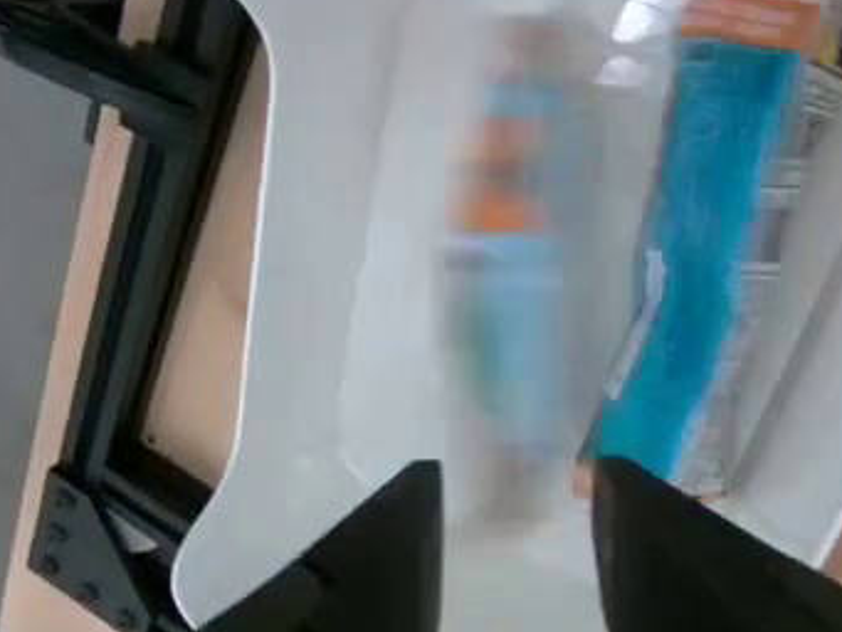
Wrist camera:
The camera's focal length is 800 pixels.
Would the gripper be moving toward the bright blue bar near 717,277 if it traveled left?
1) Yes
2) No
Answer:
2)
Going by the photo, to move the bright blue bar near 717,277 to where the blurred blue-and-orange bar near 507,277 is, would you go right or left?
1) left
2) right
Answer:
1)
